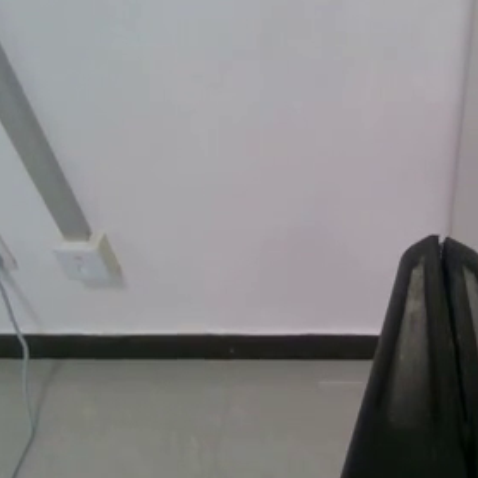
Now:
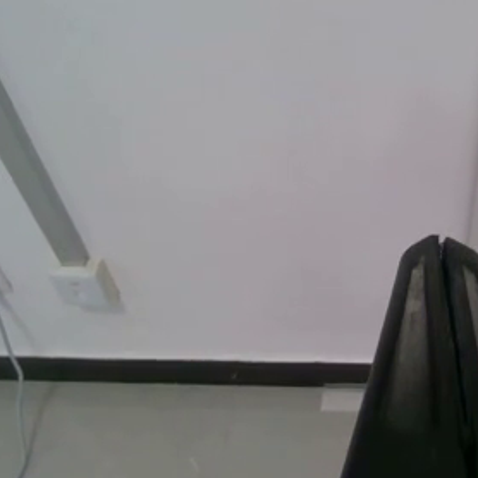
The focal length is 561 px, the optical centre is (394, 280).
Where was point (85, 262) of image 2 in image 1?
[87, 237]
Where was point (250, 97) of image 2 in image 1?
[244, 73]
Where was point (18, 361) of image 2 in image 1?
[24, 339]
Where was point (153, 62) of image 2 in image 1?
[153, 41]
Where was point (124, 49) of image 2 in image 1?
[126, 28]
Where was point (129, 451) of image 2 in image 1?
[132, 422]
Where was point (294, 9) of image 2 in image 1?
out of view
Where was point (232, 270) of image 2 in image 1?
[229, 243]
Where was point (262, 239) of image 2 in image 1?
[257, 212]
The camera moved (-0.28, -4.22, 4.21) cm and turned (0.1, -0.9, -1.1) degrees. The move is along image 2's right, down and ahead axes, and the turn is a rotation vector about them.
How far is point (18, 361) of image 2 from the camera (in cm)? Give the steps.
Same point in image 1: (24, 339)
Lens distortion: too large to triangulate
Depth by eye ≈ 87.6 cm
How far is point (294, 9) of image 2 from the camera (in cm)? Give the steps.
Same point in image 1: out of view, so can't triangulate
Depth by eye ≈ 52.4 cm
